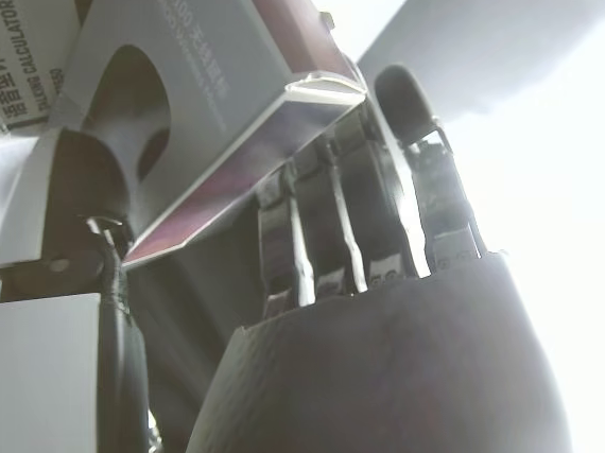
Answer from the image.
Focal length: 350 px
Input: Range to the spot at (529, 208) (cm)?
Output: 36.4
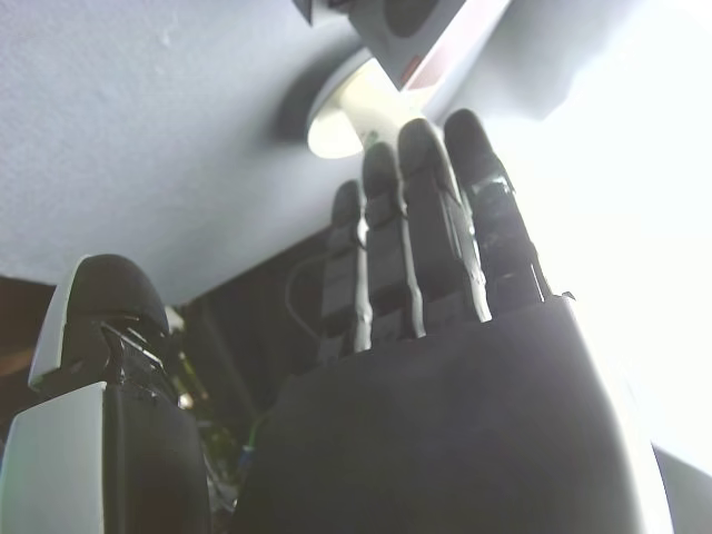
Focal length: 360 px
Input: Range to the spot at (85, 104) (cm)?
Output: 22.8
